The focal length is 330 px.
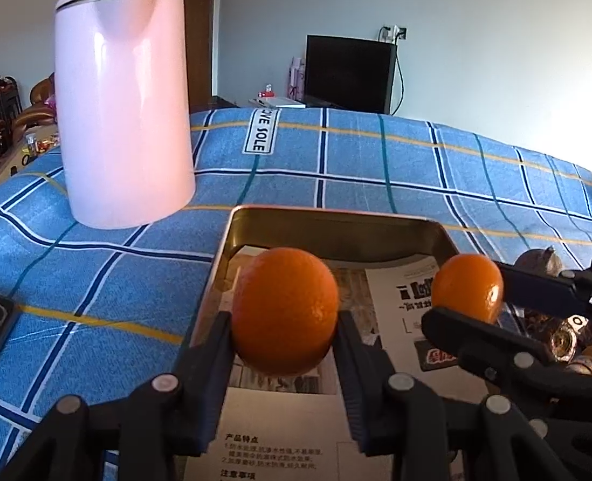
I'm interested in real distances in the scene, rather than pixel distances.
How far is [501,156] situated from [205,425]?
1.676 ft

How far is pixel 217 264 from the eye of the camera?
0.170 meters

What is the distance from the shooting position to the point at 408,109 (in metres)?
1.632

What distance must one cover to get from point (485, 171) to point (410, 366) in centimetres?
34.8

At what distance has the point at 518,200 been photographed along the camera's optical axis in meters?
0.383

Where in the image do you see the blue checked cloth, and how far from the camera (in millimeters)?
[346, 159], 390 millimeters

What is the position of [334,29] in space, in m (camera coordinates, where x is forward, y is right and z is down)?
(1.921, 0.274, -1.446)

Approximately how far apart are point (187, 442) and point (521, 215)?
17.47 inches

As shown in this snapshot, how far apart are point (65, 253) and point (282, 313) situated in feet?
0.758

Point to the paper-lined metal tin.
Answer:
(336, 221)

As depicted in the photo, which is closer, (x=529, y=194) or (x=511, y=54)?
(x=529, y=194)

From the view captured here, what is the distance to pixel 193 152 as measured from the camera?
0.389 m

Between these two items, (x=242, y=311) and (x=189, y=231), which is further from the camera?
(x=189, y=231)

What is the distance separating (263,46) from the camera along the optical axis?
109.10 inches

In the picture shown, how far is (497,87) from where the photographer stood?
1.151 m

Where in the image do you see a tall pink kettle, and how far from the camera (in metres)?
(123, 105), 0.222 metres

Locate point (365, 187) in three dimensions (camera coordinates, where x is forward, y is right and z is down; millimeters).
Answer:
(365, 79, -60)

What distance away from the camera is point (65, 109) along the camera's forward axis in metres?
0.211

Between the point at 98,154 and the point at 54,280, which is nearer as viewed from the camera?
the point at 54,280

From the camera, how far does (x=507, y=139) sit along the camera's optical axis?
3.931 ft
